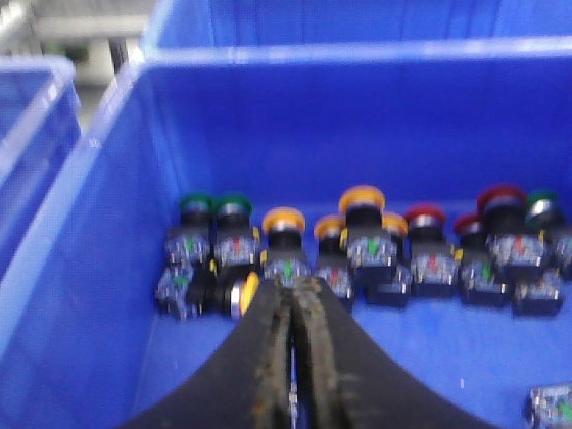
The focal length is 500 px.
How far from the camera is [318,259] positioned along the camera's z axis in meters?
0.409

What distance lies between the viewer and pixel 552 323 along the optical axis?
1.267 ft

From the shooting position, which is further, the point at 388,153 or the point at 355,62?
the point at 388,153

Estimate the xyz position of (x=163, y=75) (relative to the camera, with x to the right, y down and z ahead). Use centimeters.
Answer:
(-9.6, -11.0, 39.3)

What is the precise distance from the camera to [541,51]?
38.4 cm

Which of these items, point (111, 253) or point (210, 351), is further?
point (210, 351)

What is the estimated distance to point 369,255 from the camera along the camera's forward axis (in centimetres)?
37.4

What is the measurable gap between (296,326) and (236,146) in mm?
336

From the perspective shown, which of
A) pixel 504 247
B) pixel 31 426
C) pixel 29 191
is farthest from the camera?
pixel 504 247

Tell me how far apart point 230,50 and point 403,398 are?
0.687 metres

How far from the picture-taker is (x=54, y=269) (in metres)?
0.248

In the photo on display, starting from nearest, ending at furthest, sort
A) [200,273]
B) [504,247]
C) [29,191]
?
[29,191] < [504,247] < [200,273]

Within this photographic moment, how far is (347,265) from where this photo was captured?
15.64 inches

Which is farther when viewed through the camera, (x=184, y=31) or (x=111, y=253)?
(x=184, y=31)

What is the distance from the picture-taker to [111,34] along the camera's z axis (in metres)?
1.005

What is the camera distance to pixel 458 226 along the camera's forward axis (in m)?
0.437

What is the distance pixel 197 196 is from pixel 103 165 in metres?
0.152

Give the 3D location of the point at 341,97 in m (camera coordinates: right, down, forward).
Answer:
(0.045, -0.095, 0.404)

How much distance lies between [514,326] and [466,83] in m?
0.192

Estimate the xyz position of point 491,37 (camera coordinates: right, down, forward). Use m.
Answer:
(0.284, -0.244, 0.686)

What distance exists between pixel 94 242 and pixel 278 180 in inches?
8.05

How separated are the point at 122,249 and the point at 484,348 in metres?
0.269

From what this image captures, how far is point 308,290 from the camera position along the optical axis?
119 mm
